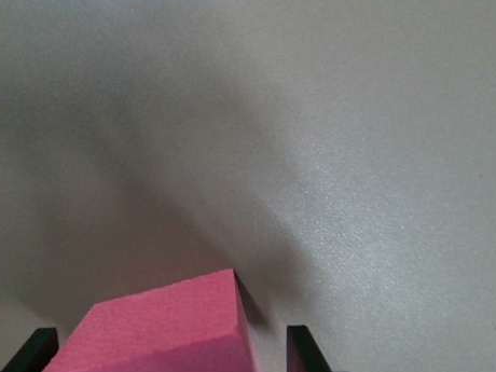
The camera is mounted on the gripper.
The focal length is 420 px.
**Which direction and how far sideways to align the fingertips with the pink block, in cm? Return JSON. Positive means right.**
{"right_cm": -0.1}

